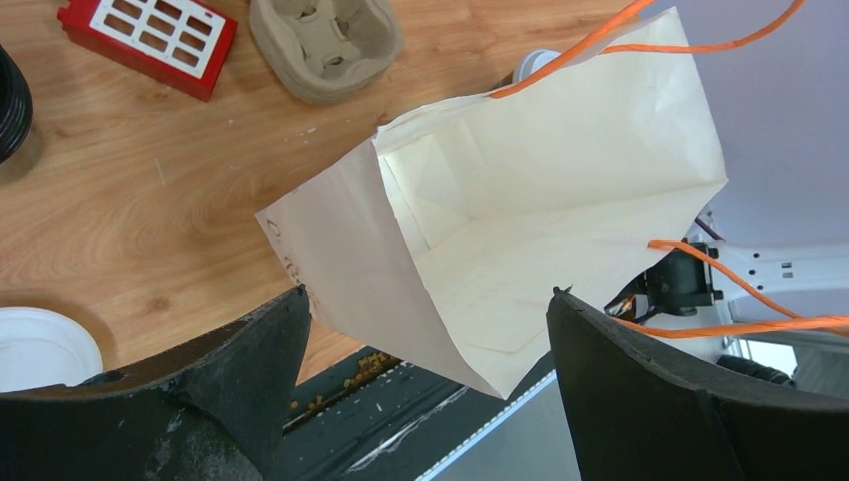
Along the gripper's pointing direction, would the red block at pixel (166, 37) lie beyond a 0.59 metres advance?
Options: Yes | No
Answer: No
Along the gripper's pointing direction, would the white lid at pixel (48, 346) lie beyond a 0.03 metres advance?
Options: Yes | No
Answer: Yes
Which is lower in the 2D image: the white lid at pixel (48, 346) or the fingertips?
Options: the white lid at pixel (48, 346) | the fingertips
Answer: the white lid at pixel (48, 346)
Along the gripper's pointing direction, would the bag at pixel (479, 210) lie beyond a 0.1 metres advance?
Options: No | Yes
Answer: Yes
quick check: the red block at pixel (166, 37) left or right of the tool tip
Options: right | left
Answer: left
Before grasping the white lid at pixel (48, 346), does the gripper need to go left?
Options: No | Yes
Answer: Yes
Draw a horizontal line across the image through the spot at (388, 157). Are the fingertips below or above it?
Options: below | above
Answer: below
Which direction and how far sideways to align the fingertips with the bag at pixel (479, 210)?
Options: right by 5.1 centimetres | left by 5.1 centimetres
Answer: right by 5.1 centimetres
